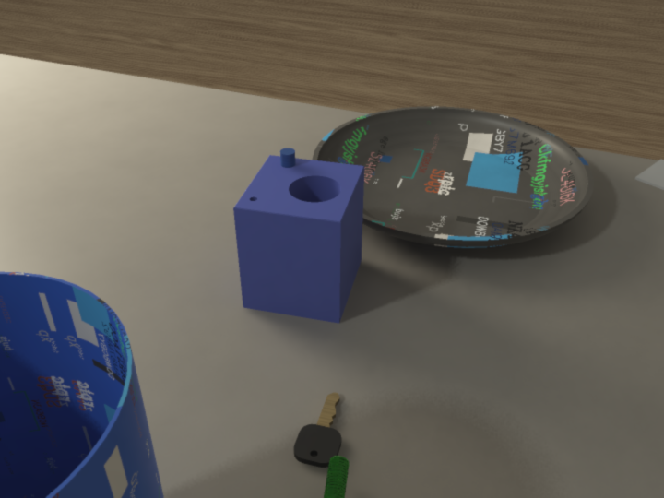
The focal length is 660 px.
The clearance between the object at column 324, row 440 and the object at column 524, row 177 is 13.6 cm.
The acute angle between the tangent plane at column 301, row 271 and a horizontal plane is 90°.
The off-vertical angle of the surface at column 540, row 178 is 67°.
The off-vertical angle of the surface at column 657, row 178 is 90°.
